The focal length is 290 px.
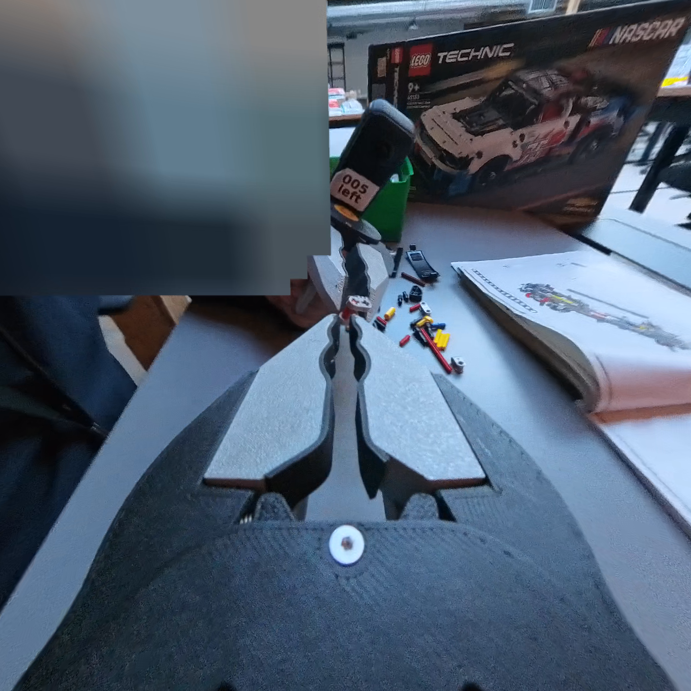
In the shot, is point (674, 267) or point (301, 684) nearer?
point (301, 684)

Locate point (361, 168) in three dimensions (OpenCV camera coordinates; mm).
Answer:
(14, -151, 248)

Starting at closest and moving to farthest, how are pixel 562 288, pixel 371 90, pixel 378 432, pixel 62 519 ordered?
pixel 378 432, pixel 62 519, pixel 562 288, pixel 371 90

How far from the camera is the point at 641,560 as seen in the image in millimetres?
149

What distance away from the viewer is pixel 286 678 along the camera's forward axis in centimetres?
3.7

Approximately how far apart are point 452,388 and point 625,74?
25.21 inches

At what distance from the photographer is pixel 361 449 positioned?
0.08 meters

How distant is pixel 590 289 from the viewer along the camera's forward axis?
33.3 cm

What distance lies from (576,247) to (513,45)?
33.3 centimetres

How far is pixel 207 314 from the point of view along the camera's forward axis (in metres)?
0.36

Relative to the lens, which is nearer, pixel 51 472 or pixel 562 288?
pixel 51 472

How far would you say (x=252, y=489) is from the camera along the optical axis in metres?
0.06

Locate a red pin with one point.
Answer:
[346,312]

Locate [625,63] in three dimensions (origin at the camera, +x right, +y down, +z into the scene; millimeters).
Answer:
(399, -403, 413)

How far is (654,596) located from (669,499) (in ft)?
0.18

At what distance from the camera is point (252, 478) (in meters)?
0.06

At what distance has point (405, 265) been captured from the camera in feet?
1.39

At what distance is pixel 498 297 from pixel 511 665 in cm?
31.7
